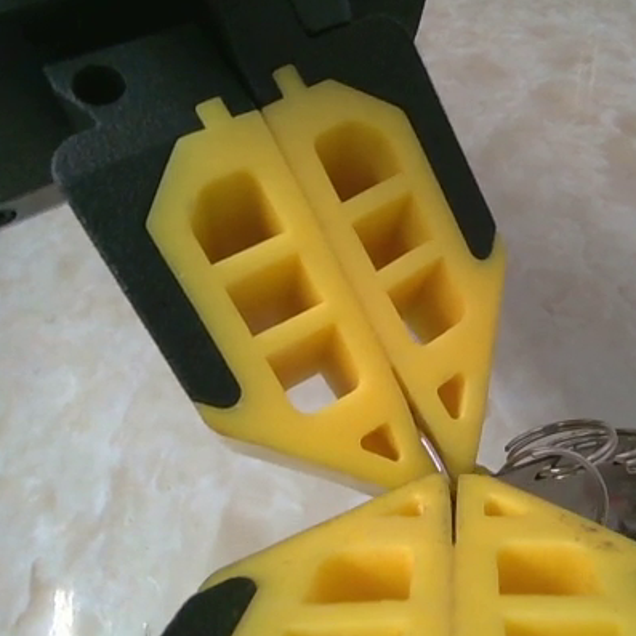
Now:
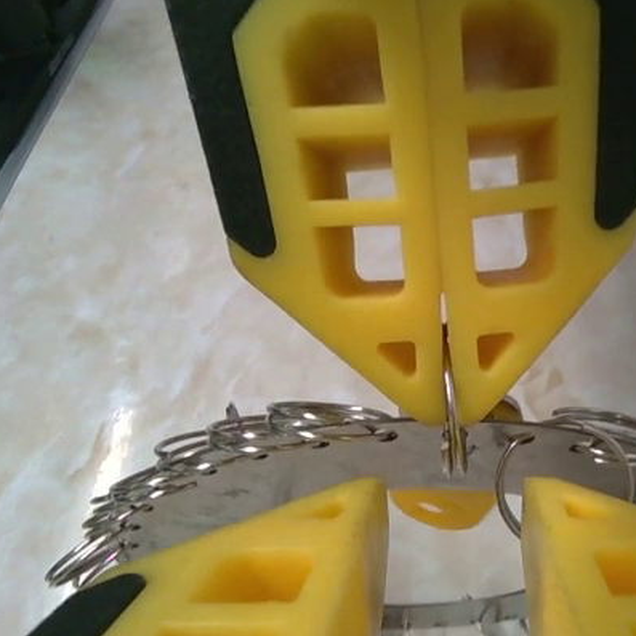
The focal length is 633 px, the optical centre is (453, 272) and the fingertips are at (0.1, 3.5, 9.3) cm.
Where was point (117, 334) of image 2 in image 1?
[24, 476]
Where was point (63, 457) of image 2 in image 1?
[1, 608]
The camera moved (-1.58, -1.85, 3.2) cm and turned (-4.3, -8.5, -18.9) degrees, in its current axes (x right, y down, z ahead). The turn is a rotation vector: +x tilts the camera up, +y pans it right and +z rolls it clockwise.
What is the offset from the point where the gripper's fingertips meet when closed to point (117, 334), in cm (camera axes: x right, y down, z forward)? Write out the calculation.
Same point in image 1: (24, 476)
Lens distortion: small
With the camera's turn undone = (24, 476) rotated by (4.3, 8.5, 18.9) degrees = (122, 291)
Parallax in y = 291 - 334 = -43 px
Pixels from centre = 291 - 272 = 19 px
Depth = (focal length * move down - pixels from centre * move ahead) / parallax = (633 * (-1.85) - 19 * 3.2) / (-43) = (-1171.05 - 60.8) / (-43) = -1231.85 / (-43) = 28.6 cm
Right of the camera = (x - centre x) * depth / focal length = (117 - 453) * 28.6 / 633 = -15.2 cm
Down from the camera = (y - centre y) * depth / focal length = (334 - 272) * 28.6 / 633 = 2.8 cm
From the fingertips = (right, down, depth) - fingertips = (-15.2, 2.8, 28.6) - (0.1, 3.5, 9.3) = (-15.3, -0.7, 19.3) cm
If I closed now, would that point be between the fingertips? no
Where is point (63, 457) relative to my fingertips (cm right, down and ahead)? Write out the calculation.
Same point in image 1: (1, 608)
Lens distortion: small
With the camera's turn undone = (1, 608) rotated by (4.3, 8.5, 18.9) degrees = (74, 394)
Parallax in y = 394 - 457 = -63 px
Pixels from centre = 394 - 272 = 122 px
Depth = (focal length * move down - pixels from centre * move ahead) / parallax = (633 * (-1.85) - 122 * 3.2) / (-63) = (-1171.05 - 390.4) / (-63) = -1561.45 / (-63) = 24.8 cm
Right of the camera ≈ -15.5 cm
Down from the camera ≈ 7.3 cm
From the fingertips = (right, down, depth) - fingertips = (-15.5, 7.3, 24.8) - (0.1, 3.5, 9.3) = (-15.6, 3.8, 15.5) cm
If I closed now, would that point be between the fingertips? no
